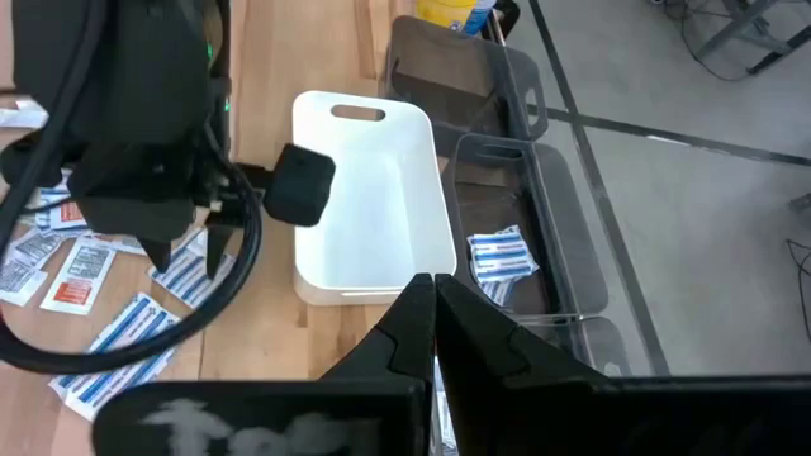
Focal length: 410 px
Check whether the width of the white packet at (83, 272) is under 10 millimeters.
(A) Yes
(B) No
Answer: (B)
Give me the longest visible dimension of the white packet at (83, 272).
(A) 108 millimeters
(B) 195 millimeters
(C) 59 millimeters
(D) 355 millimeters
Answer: (C)
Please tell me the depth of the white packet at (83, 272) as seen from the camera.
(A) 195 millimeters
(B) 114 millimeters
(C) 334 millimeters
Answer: (C)
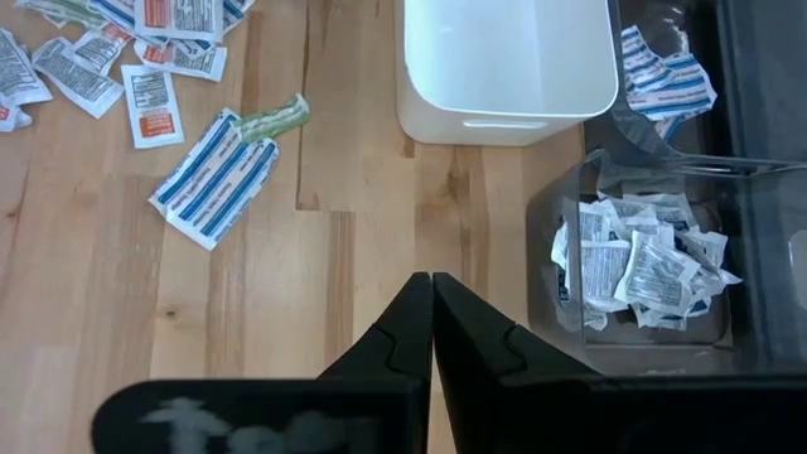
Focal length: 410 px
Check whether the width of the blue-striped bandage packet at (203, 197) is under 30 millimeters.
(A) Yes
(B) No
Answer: (B)
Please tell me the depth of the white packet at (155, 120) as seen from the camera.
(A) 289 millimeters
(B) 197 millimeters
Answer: (A)
